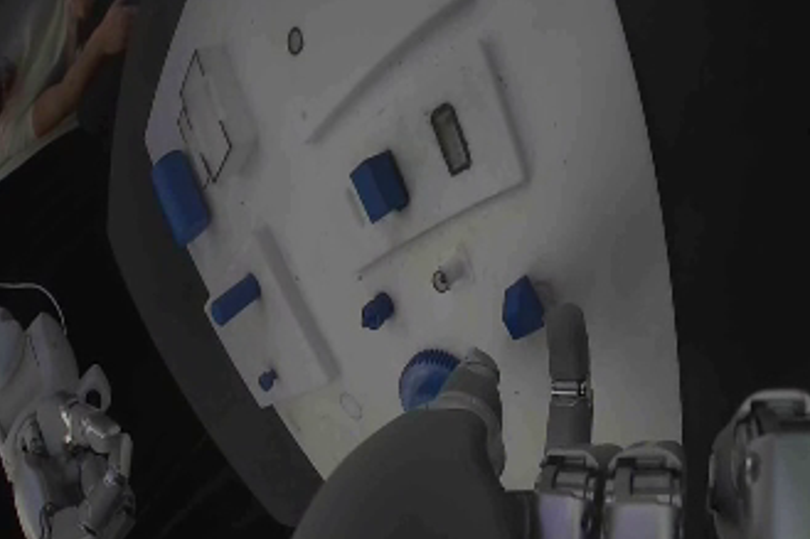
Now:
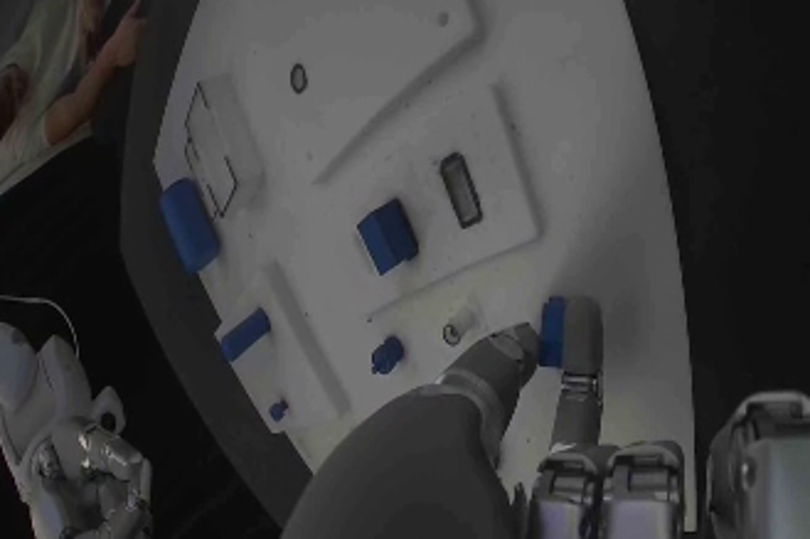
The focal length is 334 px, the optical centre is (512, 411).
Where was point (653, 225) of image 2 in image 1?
[636, 170]
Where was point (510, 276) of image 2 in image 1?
[498, 224]
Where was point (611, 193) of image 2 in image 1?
[595, 139]
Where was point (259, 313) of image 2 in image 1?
[249, 279]
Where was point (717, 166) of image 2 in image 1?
[696, 114]
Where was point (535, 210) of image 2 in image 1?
[522, 157]
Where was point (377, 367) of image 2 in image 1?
[367, 323]
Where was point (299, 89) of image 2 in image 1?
[295, 51]
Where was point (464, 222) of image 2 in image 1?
[453, 170]
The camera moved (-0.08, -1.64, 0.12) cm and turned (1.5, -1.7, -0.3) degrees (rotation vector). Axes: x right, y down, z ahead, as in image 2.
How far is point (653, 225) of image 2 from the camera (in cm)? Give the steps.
Same point in image 1: (636, 170)
Lens distortion: too large to triangulate
Estimated depth ≈ 11.2 cm
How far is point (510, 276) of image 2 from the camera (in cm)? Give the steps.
Same point in image 1: (498, 224)
Lens distortion: too large to triangulate
Estimated depth ≈ 14.2 cm
